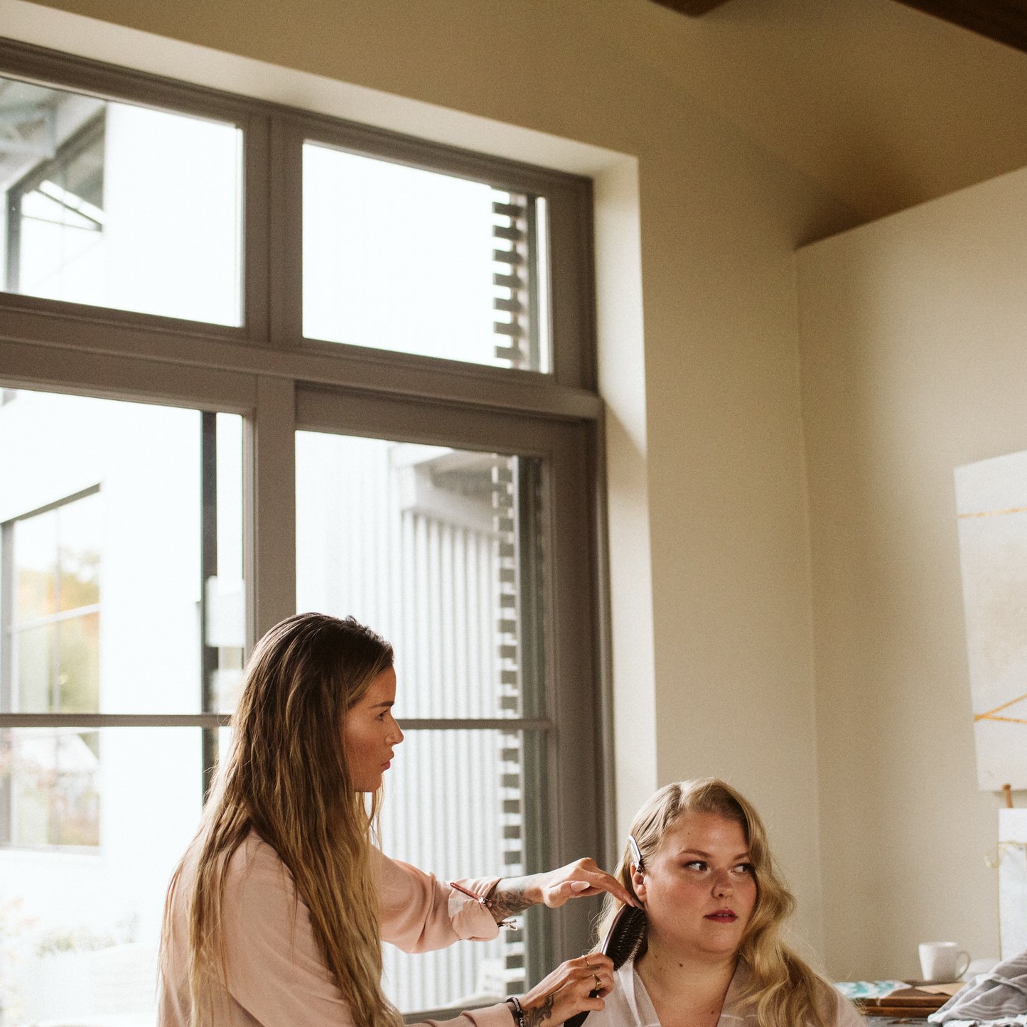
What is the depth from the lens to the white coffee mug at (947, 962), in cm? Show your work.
Opposite edges: (920, 961), (970, 961)
Physical size across the view ≈ 11.6 cm
Size in pixels = 970 − 920 = 50 px
Focal length ≈ 1490 px
Depth = focal length × physical size / size in pixels = 1490 × 11.6 / 50 = 345.7 cm
